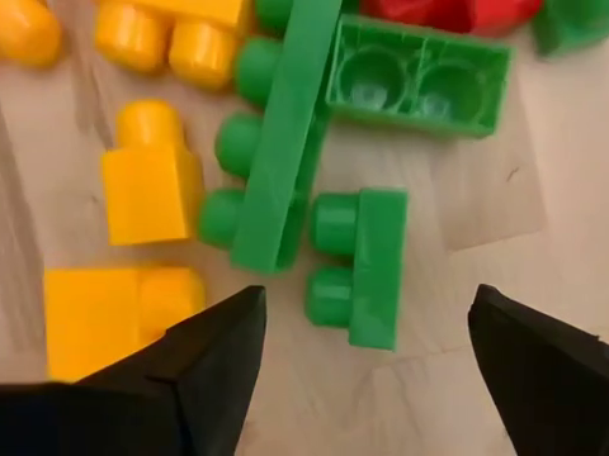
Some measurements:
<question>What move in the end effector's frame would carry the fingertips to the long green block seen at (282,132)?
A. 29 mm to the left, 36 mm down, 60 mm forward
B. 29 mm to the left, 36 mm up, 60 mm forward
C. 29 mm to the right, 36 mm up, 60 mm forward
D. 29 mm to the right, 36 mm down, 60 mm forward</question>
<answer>B</answer>
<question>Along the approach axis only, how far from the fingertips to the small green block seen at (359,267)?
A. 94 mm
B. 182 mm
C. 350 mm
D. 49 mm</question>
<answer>D</answer>
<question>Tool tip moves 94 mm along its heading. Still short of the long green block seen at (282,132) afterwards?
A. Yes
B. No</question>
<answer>B</answer>
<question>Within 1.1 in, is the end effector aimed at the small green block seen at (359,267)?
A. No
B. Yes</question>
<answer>B</answer>
